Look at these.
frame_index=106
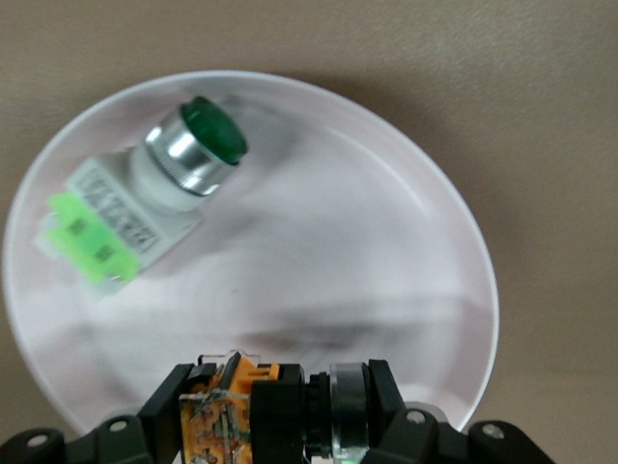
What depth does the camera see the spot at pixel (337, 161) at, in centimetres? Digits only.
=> 13.7
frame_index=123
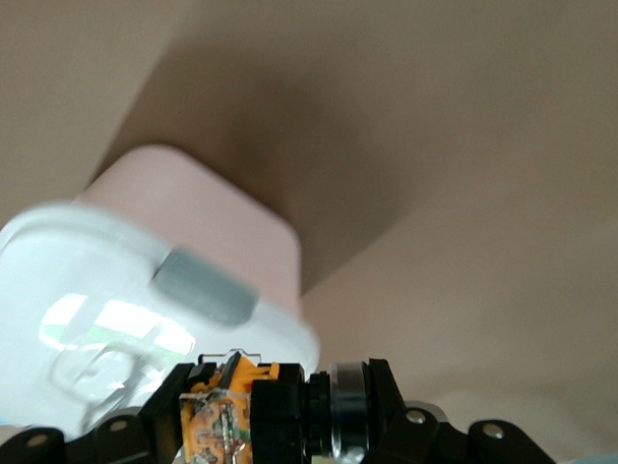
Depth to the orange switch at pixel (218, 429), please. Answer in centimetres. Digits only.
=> 12.8
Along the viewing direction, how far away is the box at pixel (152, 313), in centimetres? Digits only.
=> 26.7
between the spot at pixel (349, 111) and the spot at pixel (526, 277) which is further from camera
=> spot at pixel (526, 277)
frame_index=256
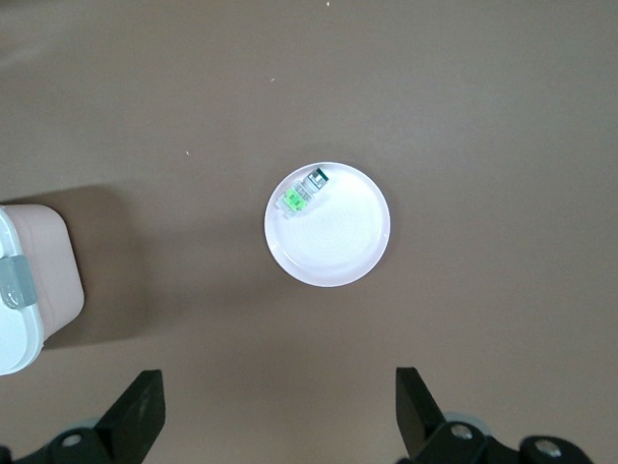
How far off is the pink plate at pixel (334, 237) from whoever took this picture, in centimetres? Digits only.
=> 59.6
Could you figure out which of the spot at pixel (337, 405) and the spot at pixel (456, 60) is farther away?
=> spot at pixel (337, 405)
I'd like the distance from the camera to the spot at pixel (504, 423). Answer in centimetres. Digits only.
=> 62.2
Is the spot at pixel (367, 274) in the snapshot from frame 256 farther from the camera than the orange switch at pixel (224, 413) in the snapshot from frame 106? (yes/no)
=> yes
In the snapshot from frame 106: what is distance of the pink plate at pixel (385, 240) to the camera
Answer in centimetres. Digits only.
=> 14.5
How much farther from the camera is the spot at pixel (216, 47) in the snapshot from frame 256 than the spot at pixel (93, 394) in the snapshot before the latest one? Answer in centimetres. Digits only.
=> 21.6
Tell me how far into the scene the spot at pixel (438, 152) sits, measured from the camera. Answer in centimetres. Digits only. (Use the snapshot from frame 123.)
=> 34.1
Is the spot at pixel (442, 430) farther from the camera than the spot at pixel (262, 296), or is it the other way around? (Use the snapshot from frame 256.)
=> spot at pixel (262, 296)
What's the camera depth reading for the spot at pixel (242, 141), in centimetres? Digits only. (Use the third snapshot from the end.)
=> 13.0
